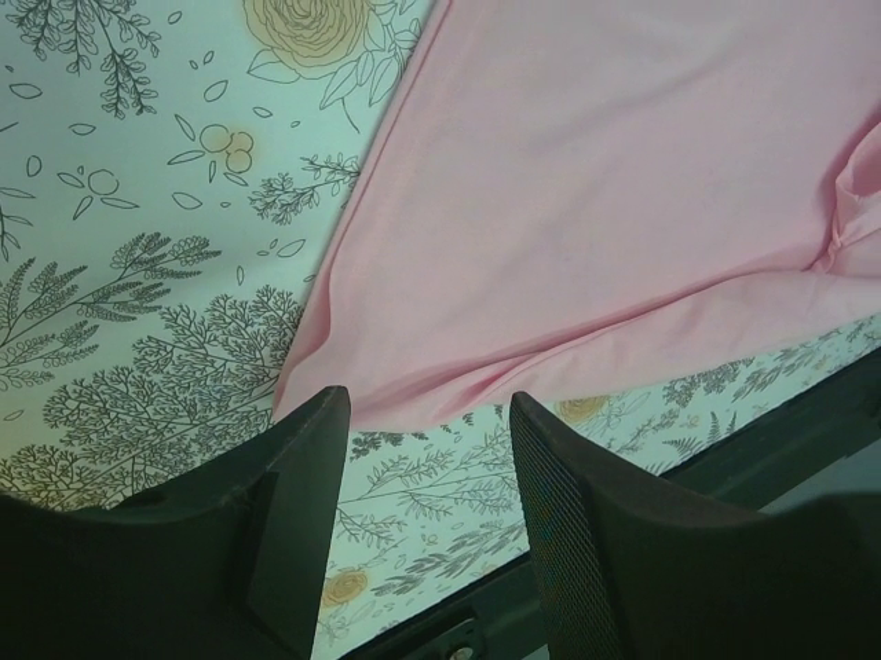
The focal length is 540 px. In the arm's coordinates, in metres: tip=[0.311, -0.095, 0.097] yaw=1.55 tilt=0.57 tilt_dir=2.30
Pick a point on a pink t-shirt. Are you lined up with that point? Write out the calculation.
Pink t-shirt: at (613, 195)
Where the gripper would land: (339, 289)
Gap right in the picture ≈ 0.132 m
Gap up in the picture ≈ 0.025 m
Picture right, in the arm's axes = (cos(yaw), sin(yaw)) = (cos(1.55), sin(1.55)) = (0.021, 1.000)
Picture up, in the arm's axes = (-sin(yaw), cos(yaw)) = (-1.000, 0.021)
Move = gap right · picture right + gap up · picture up = 0.132 · (0.021, 1.000) + 0.025 · (-1.000, 0.021) = (-0.022, 0.133) m
Target = tip + move = (0.311, -0.095) + (-0.022, 0.133) = (0.289, 0.038) m
Distance to move = √((-0.022)² + 0.133²) = 0.135 m
Lined up (within 0.02 m)? 0.135 ≥ 0.02, so no
